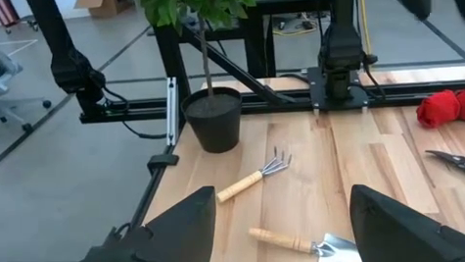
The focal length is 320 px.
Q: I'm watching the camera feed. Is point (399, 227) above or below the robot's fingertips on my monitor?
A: Point (399, 227) appears below the robot's fingertips in the image.
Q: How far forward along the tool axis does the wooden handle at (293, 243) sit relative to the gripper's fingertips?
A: Around 271 mm to go.
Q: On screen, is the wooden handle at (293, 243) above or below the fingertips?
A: In the picture, the wooden handle at (293, 243) is below the fingertips.
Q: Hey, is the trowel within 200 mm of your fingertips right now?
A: no
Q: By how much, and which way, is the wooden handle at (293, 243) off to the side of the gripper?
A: About 43 mm to the right.
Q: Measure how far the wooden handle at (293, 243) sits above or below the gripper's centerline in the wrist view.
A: 231 mm down in the tool frame.
